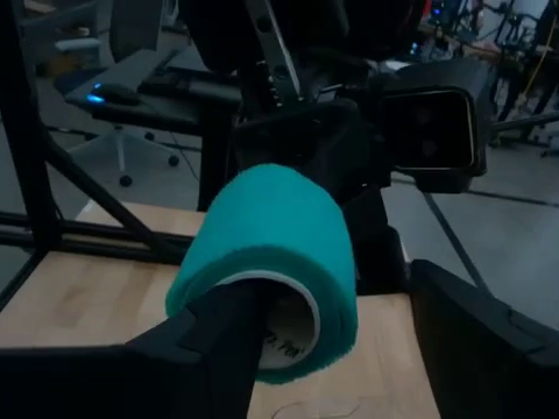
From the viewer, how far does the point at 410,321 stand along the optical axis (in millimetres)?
712

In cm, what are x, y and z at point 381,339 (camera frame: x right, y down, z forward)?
(18.4, 23.5, 66.9)

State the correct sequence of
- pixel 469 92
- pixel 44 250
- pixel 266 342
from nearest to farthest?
pixel 266 342 → pixel 469 92 → pixel 44 250

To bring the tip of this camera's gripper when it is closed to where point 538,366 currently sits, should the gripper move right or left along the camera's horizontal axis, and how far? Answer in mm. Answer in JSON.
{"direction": "right", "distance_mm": 22}

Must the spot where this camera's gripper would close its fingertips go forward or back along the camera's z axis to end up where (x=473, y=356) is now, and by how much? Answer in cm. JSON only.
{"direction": "back", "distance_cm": 4.0}

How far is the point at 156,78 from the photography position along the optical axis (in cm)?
111.5

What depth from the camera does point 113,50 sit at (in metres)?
2.210

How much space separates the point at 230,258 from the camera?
91 millimetres

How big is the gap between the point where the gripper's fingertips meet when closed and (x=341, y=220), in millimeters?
18

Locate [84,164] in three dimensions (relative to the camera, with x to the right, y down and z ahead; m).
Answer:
(-1.172, -0.269, 2.301)

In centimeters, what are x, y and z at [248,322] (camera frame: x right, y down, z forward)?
(-0.7, 2.6, 8.7)

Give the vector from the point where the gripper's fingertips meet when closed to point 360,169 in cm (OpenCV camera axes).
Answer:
(2.3, -3.8, 6.8)

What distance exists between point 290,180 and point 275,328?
0.044m

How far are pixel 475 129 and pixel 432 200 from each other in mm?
2727

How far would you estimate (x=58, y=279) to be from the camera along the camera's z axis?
67.7 centimetres

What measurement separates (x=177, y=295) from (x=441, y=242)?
8.052 feet

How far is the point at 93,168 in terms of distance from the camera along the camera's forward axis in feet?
7.492

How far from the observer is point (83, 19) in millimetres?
2822

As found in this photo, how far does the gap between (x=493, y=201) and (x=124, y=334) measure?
298.6cm

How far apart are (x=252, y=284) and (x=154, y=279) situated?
669 mm

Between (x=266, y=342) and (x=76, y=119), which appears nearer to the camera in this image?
(x=266, y=342)

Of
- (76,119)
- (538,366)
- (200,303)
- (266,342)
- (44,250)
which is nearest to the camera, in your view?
(538,366)

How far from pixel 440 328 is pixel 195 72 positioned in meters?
1.063

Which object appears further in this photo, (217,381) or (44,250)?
(44,250)

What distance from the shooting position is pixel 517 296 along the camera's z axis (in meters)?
2.011

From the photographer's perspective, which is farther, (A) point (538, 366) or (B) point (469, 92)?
(B) point (469, 92)

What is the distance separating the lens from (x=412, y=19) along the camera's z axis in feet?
0.723
